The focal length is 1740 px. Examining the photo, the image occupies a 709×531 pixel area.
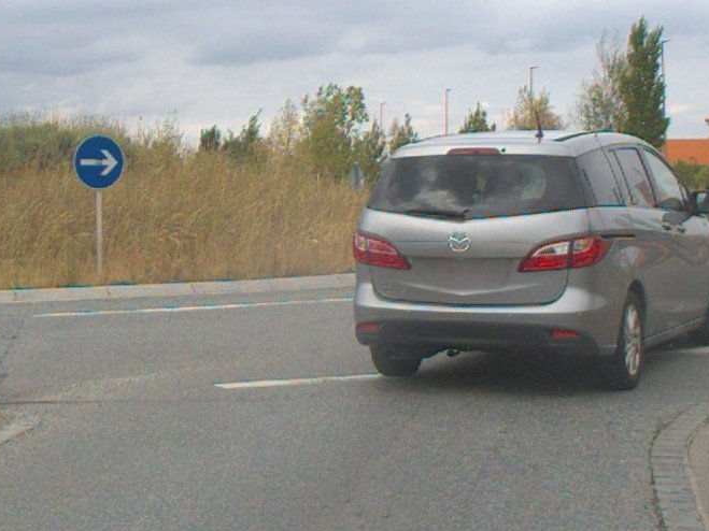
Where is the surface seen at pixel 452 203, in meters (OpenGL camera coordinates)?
(0.61, 0.37, -11.13)

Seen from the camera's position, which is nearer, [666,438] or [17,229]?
[666,438]

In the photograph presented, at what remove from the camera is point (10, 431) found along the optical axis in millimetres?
9461

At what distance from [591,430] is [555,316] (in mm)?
861

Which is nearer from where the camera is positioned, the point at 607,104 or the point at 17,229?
the point at 17,229

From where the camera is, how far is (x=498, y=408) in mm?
10451

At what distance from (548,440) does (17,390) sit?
3495 millimetres

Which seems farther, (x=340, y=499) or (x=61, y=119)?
(x=61, y=119)

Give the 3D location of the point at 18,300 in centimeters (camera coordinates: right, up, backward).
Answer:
(-341, -35, -1750)

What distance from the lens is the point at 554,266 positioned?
10.7m

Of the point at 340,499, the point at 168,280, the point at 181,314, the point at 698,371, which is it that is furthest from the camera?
the point at 168,280

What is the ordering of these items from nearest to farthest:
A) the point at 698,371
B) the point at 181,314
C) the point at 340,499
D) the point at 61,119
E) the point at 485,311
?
the point at 340,499 → the point at 485,311 → the point at 698,371 → the point at 181,314 → the point at 61,119

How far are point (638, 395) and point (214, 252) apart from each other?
11210 millimetres

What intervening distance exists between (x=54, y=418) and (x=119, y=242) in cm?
1146

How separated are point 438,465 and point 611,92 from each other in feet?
214

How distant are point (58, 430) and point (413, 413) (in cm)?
211

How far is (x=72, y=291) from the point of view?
17.8 m

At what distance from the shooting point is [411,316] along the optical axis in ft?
35.9

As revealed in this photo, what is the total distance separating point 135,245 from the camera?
71.0ft

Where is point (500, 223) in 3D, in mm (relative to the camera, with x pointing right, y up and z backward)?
(873, 252, -10776)

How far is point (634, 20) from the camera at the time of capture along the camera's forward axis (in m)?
65.3

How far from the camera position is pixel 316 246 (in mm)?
20845

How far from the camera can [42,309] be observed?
16.6 meters
